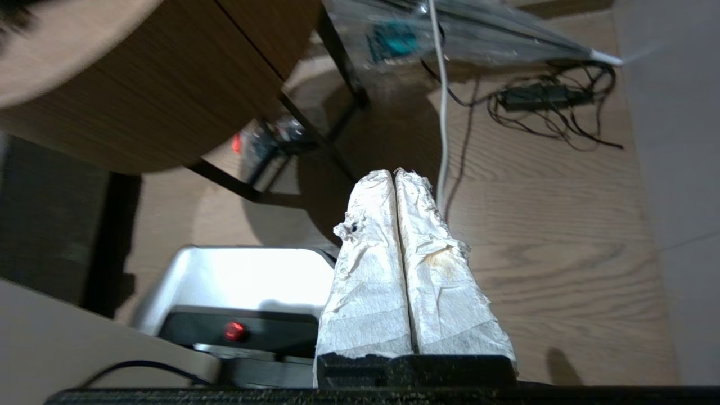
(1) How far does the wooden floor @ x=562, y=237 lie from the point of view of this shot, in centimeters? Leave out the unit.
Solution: 67.7
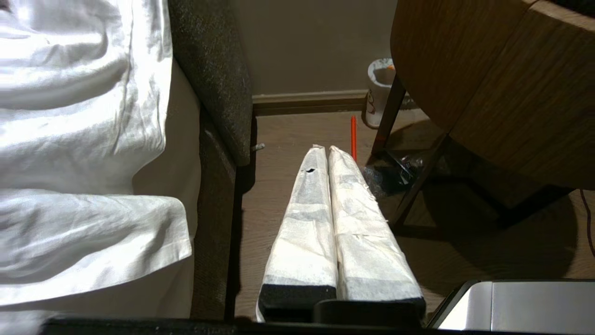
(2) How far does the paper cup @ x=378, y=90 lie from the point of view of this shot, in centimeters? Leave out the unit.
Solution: 76.7
